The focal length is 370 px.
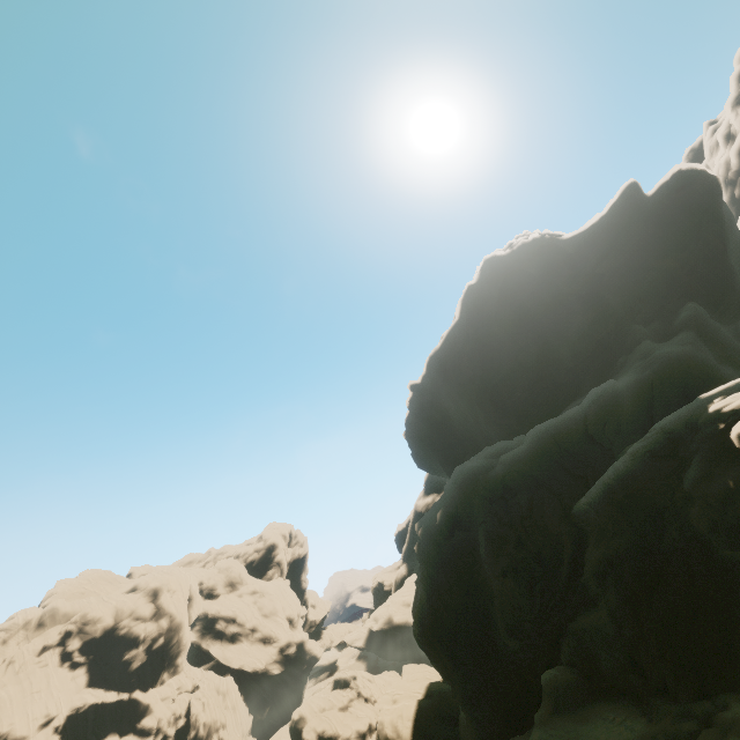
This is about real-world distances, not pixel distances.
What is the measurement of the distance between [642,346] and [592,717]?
26360 mm

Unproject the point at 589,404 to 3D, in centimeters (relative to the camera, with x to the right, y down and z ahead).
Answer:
(1572, 245, 2655)

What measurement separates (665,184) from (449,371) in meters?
30.1

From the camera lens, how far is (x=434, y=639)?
91.4 ft

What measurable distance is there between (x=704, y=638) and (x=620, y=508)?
553 cm

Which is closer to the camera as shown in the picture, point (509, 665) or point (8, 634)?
point (509, 665)

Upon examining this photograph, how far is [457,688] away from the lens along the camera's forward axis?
86.8ft

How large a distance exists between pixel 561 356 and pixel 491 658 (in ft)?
94.4

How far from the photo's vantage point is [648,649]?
17.5 metres

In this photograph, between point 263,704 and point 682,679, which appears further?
point 263,704

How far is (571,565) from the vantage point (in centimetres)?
2269

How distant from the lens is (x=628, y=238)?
4022 cm

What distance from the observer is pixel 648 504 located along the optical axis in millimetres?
17891

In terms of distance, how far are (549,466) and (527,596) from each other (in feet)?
26.7

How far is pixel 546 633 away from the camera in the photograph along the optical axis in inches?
913

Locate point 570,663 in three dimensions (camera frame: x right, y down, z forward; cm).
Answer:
(1134, 1656, 2091)

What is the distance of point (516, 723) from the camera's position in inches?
992

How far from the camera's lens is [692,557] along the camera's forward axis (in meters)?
16.2

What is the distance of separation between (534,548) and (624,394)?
43.6ft

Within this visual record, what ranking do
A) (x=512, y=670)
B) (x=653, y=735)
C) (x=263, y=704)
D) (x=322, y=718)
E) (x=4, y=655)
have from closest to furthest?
1. (x=653, y=735)
2. (x=512, y=670)
3. (x=322, y=718)
4. (x=4, y=655)
5. (x=263, y=704)

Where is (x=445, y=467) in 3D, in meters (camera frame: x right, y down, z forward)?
(10.79, 13.92, 52.72)

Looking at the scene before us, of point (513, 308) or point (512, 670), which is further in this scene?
point (513, 308)

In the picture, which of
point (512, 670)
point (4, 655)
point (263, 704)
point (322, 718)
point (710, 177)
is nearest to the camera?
point (512, 670)
